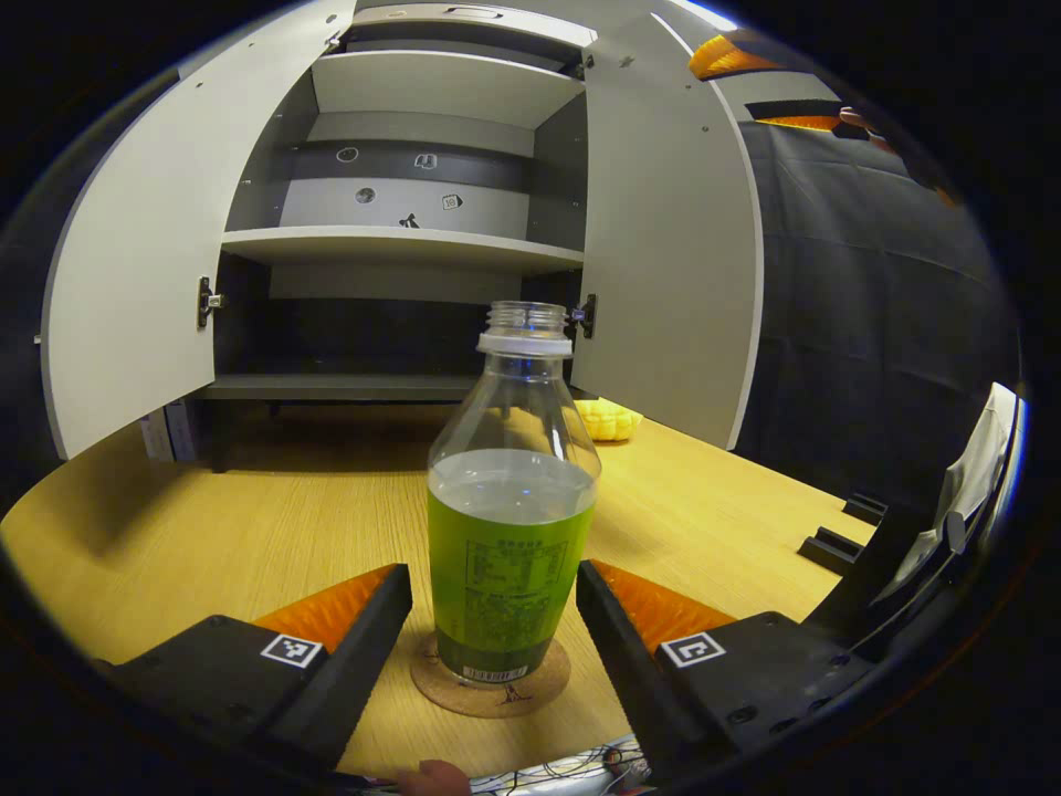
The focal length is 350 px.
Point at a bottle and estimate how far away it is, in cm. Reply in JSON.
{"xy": [512, 465], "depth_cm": 11.2}
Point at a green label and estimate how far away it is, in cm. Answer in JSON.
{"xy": [502, 565], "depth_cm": 10.9}
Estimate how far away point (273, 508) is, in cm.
29.8
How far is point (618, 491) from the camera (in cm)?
40.9
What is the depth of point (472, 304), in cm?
63.4
